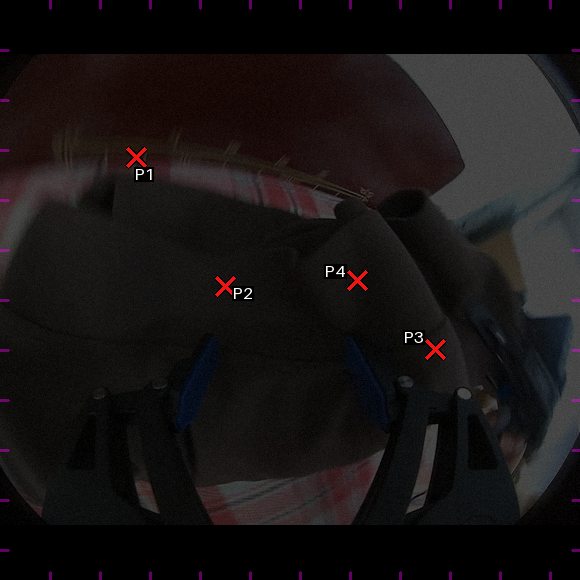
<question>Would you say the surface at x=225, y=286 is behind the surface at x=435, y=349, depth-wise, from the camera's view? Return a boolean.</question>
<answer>true</answer>
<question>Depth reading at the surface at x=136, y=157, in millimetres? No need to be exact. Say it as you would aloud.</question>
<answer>two hundred seventeen millimetres</answer>
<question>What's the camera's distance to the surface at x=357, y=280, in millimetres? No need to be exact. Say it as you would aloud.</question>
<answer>one hundred nine millimetres</answer>
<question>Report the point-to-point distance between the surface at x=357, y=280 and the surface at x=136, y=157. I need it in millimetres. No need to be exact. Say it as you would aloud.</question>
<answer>three hundred twelve millimetres</answer>
